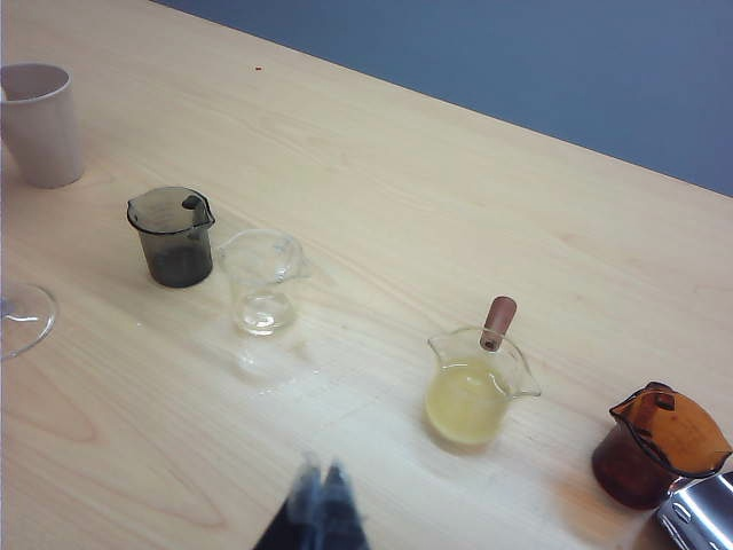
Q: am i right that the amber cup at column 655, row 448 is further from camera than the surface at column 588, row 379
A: no
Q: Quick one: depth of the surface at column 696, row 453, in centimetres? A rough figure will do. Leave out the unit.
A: 31
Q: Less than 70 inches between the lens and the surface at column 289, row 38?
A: yes
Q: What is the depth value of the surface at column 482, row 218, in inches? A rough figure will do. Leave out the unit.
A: 21
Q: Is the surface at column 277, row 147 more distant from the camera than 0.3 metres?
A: yes
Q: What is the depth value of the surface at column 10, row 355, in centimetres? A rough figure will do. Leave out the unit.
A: 37
